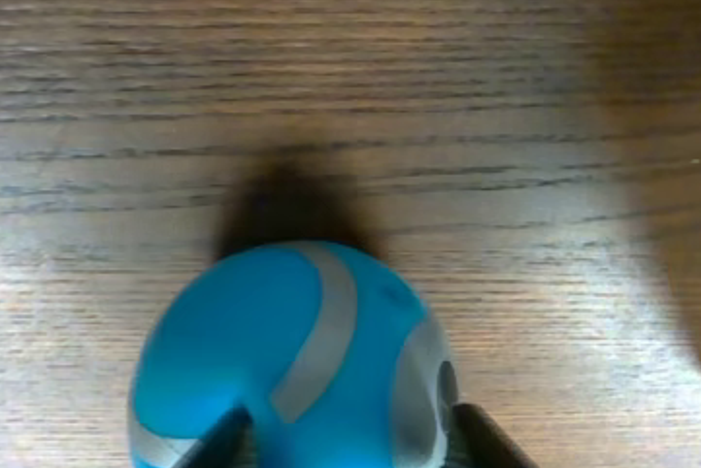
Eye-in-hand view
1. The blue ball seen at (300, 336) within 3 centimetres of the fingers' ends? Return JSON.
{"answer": true}
